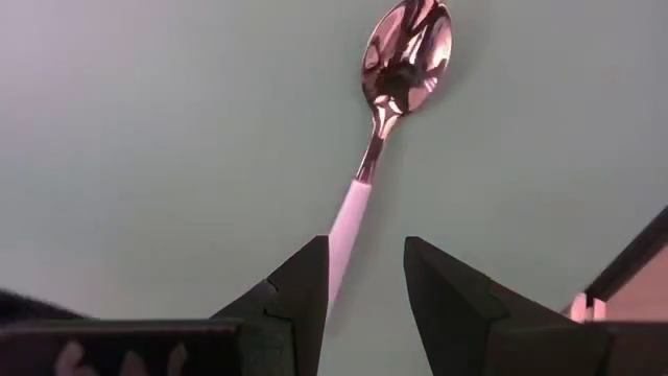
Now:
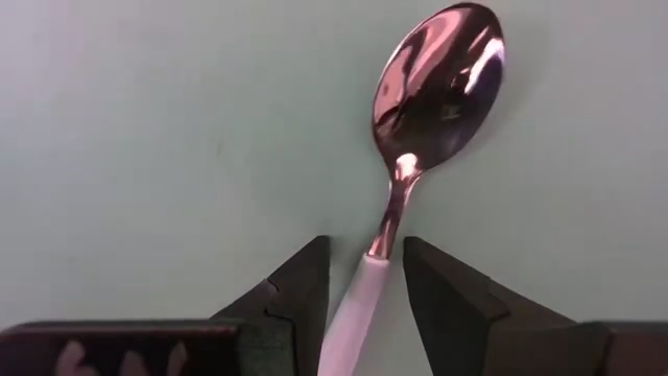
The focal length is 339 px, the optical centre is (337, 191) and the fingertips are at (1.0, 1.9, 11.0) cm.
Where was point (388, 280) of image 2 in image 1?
[372, 201]
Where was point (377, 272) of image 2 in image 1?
[363, 193]
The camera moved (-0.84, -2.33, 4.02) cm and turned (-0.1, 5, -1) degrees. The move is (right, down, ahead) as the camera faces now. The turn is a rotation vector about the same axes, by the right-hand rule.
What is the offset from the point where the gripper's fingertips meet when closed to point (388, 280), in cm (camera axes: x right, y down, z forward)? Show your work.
In image 1: (372, 201)
Lens distortion: small
Without the rotation = (372, 201) rotated by (0.1, -5, 1) degrees = (342, 201)
Disparity in y = 201 - 280 = -79 px
Pixels from centre = 201 - 191 = 10 px
Depth = (focal length * move down - pixels from centre * move ahead) / disparity = (339 * (-2.33) - 10 * 4.02) / (-79) = (-789.87 - 40.2) / (-79) = -830.07 / (-79) = 10.5 cm
Right of the camera = (x - centre x) * depth / focal length = (388 - 337) * 10.5 / 339 = 1.6 cm
Down from the camera = (y - centre y) * depth / focal length = (280 - 191) * 10.5 / 339 = 2.8 cm
From the fingertips = (right, down, depth) - fingertips = (1.6, 2.8, 10.5) - (1.0, 1.9, 11.0) = (0.6, 0.9, -0.5) cm
Is that point where the fingertips would close? yes
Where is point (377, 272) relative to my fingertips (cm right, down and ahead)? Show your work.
In image 1: (363, 193)
Lens distortion: small
Without the rotation = (363, 193) rotated by (0.1, -5, 1) degrees = (333, 193)
Disparity in y = 193 - 272 = -79 px
Pixels from centre = 193 - 191 = 2 px
Depth = (focal length * move down - pixels from centre * move ahead) / disparity = (339 * (-2.33) - 2 * 4.02) / (-79) = (-789.87 - 8.04) / (-79) = -797.91 / (-79) = 10.1 cm
Right of the camera = (x - centre x) * depth / focal length = (377 - 337) * 10.1 / 339 = 1.2 cm
Down from the camera = (y - centre y) * depth / focal length = (272 - 191) * 10.1 / 339 = 2.4 cm
From the fingertips = (right, down, depth) - fingertips = (1.2, 2.4, 10.1) - (1.0, 1.9, 11.0) = (0.2, 0.5, -0.9) cm
Is that point where the fingertips would close? yes
